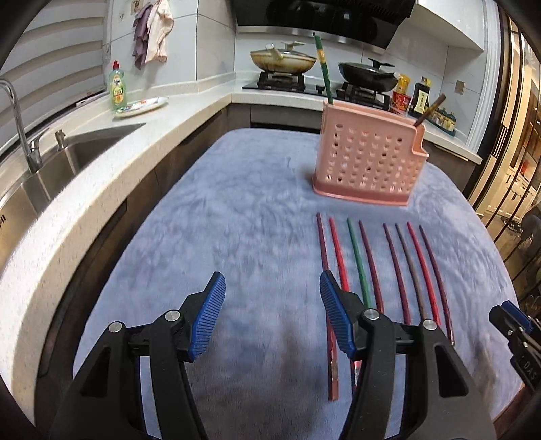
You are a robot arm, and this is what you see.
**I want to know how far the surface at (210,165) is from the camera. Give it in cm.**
39.1 cm

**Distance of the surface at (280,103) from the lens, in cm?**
69.3 cm

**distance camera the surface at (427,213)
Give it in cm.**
31.3 cm

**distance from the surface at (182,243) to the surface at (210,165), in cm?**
20.1 cm

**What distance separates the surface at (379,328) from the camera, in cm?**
6.5 cm

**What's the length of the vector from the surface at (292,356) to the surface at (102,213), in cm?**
27.8 cm

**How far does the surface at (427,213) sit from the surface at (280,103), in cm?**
62.7 cm

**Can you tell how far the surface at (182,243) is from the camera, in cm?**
24.5 cm

